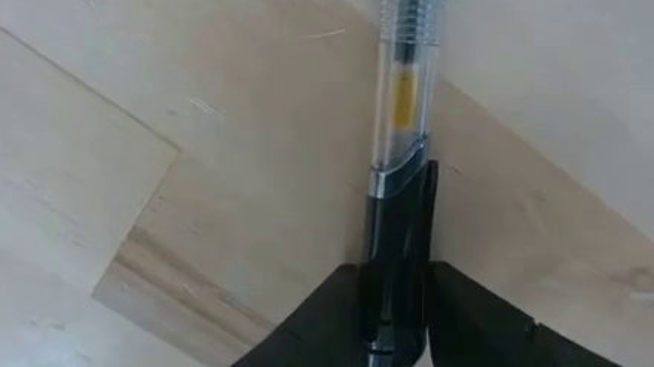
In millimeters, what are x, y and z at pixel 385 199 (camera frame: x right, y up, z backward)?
(11, -3, -89)

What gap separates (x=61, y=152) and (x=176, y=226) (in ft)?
0.088

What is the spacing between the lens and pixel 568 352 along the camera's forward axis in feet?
0.210

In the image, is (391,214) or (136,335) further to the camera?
(136,335)

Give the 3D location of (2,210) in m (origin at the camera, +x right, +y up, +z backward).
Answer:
(-0.068, -0.006, -0.104)

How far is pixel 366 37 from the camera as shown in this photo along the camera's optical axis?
90 millimetres

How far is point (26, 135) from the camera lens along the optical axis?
99 mm

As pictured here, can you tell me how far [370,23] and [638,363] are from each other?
0.094 m

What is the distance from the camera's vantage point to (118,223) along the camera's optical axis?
4.06 inches

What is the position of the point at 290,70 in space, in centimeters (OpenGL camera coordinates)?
(-0.7, 2.1, -9.2)

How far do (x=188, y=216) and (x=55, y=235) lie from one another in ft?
0.097

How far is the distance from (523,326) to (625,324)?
47 mm

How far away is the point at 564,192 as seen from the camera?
0.311 feet

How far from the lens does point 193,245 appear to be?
0.103 m

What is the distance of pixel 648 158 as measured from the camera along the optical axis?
0.092m

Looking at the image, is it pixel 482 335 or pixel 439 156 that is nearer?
pixel 482 335

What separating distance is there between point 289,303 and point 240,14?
0.060 m

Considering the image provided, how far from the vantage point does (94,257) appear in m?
0.106

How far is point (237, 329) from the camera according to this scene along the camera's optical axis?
0.108 metres

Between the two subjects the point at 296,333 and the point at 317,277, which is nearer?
the point at 296,333

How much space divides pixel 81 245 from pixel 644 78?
0.117m
